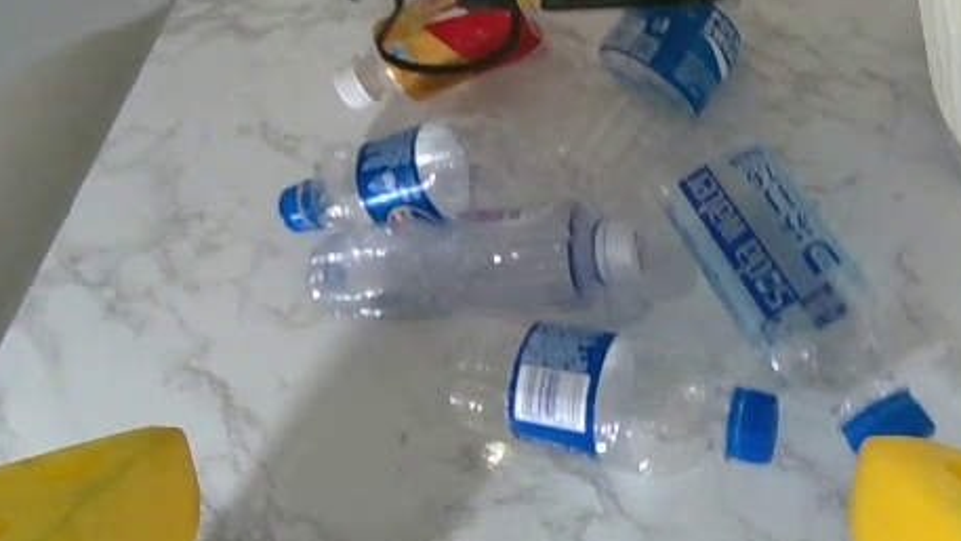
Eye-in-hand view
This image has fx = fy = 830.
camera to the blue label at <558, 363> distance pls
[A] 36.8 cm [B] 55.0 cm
A
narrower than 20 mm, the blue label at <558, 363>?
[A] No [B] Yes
A
